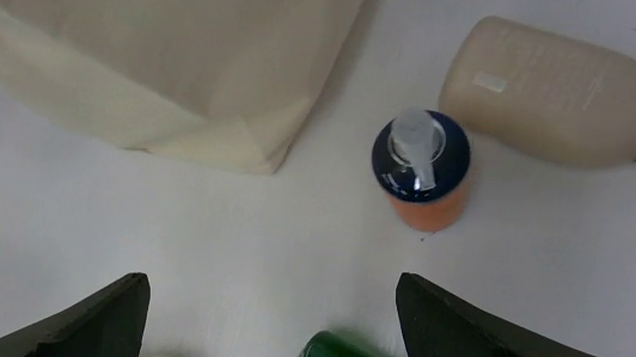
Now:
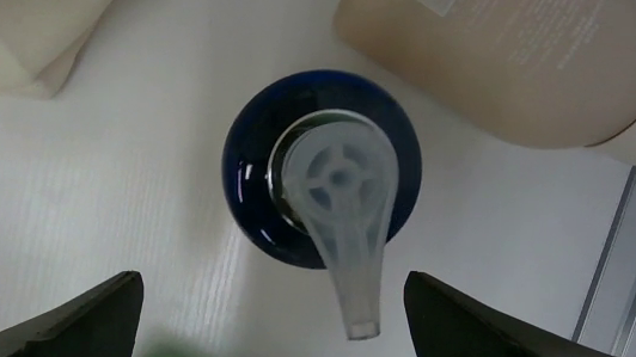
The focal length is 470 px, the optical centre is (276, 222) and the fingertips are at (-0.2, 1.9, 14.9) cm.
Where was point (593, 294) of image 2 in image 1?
out of view
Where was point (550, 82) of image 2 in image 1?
[580, 119]
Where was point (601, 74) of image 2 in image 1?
[616, 108]
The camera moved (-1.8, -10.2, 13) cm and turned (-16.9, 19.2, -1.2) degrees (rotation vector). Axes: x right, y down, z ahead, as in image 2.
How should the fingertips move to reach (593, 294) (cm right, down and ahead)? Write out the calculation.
In image 1: out of view, so can't triangulate
Estimated depth ≈ 26.9 cm
Right of the camera ≈ 18.4 cm
Down from the camera ≈ 4.2 cm
From the fingertips = (right, down, depth) - fingertips = (18.4, 4.2, 26.9) - (-0.2, 1.9, 14.9) = (18.6, 2.3, 12.0) cm
Would closing now pinch that exact spot? no
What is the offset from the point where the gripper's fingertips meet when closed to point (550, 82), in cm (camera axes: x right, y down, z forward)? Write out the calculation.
In image 1: (580, 119)
Lens distortion: small
Without the rotation = (580, 119) rotated by (16.9, -19.2, 1.2) degrees = (412, -9)
Disparity in x = 412 - 550 = -138 px
Pixels from centre = 412 - 276 = 136 px
Depth = (focal length * move right - pixels from centre * move ahead) / disparity = (470 * (-1.8) - 136 * 13) / (-138) = (-846 - 1768) / (-138) = -2614 / (-138) = 18.9 cm
Right of the camera = (x - centre x) * depth / focal length = (550 - 276) * 18.9 / 470 = 11.0 cm
Down from the camera = (y - centre y) * depth / focal length = (82 - 222) * 18.9 / 470 = -5.6 cm
From the fingertips = (right, down, depth) - fingertips = (11.0, -5.6, 18.9) - (-0.2, 1.9, 14.9) = (11.2, -7.5, 4.0) cm
Would closing now pinch that exact spot? no
